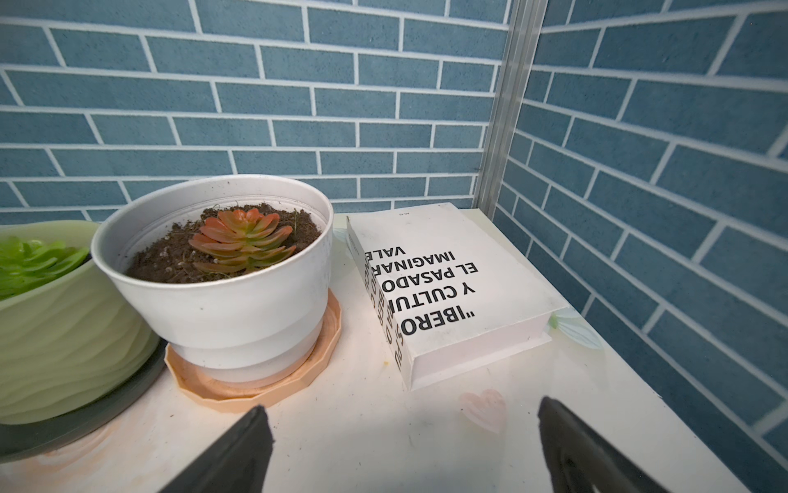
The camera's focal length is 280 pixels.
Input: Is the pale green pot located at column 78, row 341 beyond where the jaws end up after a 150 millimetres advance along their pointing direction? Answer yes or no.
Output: no
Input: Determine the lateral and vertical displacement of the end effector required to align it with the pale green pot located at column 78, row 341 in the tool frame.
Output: 208 millimetres to the left and 38 millimetres down
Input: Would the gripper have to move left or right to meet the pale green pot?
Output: left
